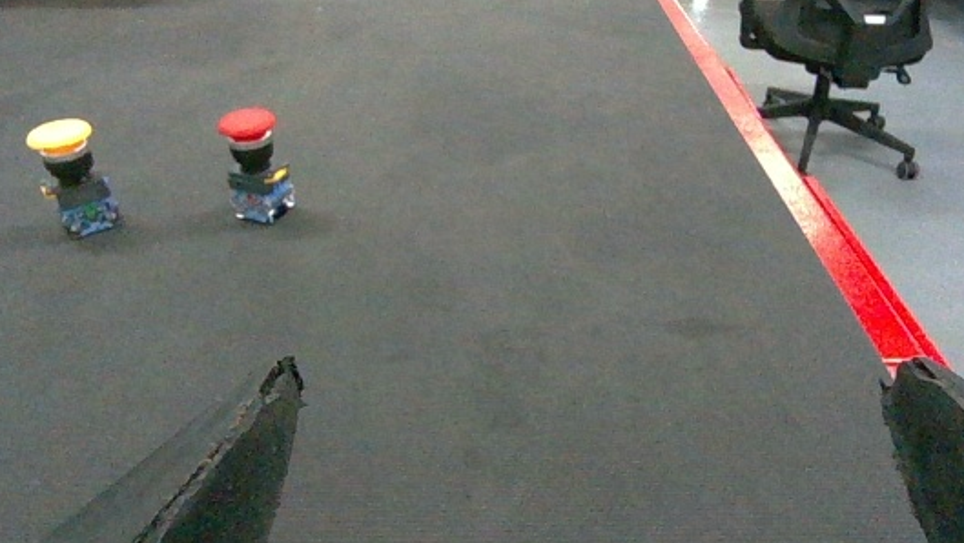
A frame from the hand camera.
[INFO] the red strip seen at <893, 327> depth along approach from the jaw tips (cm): 28.5
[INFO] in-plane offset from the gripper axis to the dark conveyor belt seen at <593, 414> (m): right: 0.024, down: 0.213
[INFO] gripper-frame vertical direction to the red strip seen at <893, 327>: down
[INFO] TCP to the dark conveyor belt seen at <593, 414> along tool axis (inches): 8.1
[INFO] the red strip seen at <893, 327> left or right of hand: right
